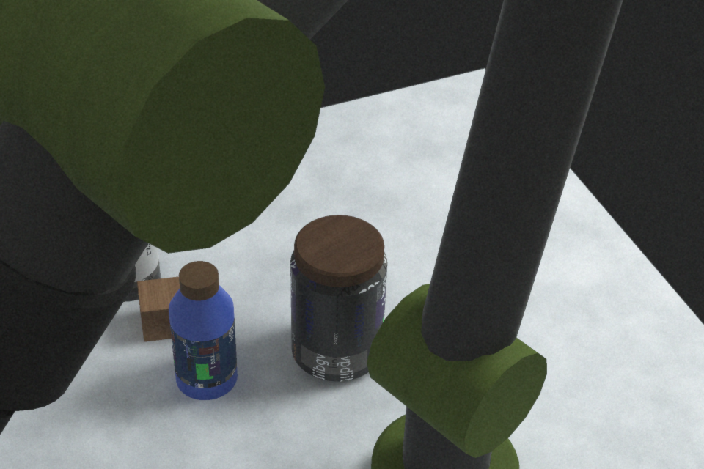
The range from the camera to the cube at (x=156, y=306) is 107.0 centimeters.
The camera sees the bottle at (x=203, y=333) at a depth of 99.3 centimeters.
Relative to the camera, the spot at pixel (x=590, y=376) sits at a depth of 107.4 centimeters.
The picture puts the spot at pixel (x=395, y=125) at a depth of 131.5 centimeters.
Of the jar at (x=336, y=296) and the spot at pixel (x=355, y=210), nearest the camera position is the jar at (x=336, y=296).
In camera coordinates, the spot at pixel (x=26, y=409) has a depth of 47.0 centimeters.
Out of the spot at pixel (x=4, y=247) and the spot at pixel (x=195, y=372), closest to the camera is the spot at pixel (x=4, y=247).
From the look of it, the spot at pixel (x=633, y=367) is 108.2 centimeters from the camera.
